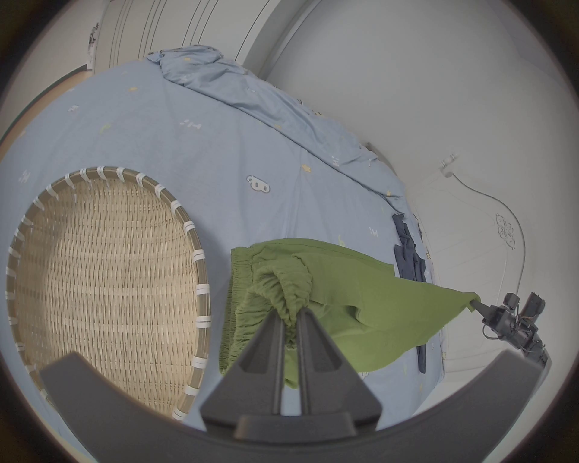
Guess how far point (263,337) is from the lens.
The distance from the camera to point (263,337) is 2.6 in.
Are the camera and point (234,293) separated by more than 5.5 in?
Yes.
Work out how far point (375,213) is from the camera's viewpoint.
The camera is separated from point (375,213) by 22.6 in.
